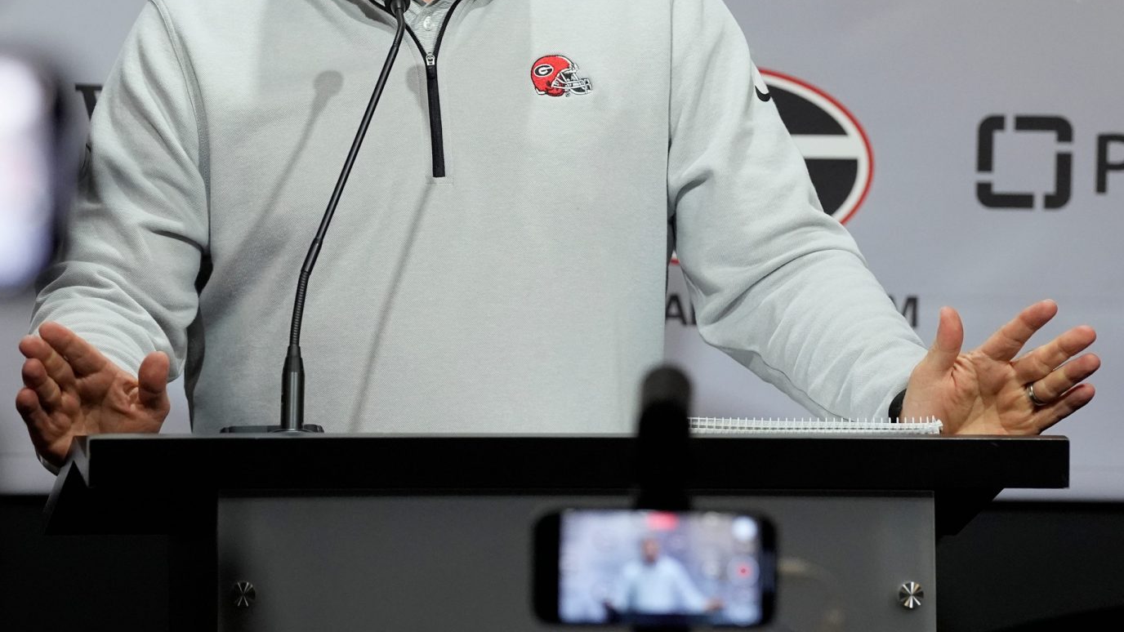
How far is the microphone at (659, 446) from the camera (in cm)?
858.8
